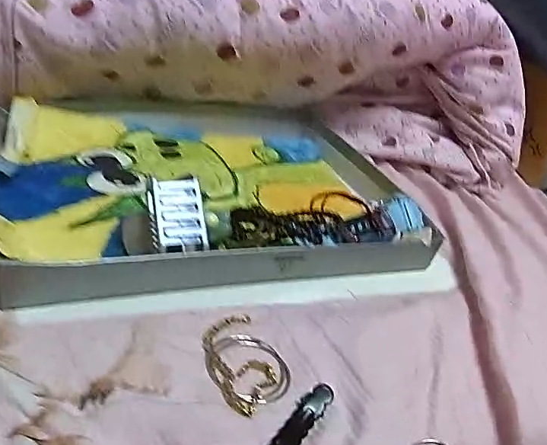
nearer the camera? the point at (279,207) or the point at (167,240)
=> The point at (167,240)
What distance is the point at (385,47) from the camera at (cm)? Don't use digits.
=> Forty-seven centimetres
How far away from the viewer does the point at (112,337) sit (cm)? Don't use digits.
=> Twenty-three centimetres
What distance separates the point at (112,337) from the point at (385,47) (cm)? Don't use digits.
=> Forty centimetres
How far away from the viewer does the point at (55,119) sit (cm)? Don't use digits.
=> Forty centimetres
Say which is nearer to the lens: the point at (470,419) or the point at (472,329).
=> The point at (470,419)
Tell me how far it is between the point at (472,329) and the point at (470,419). Use cm. Don't use digits.
=> Nine centimetres
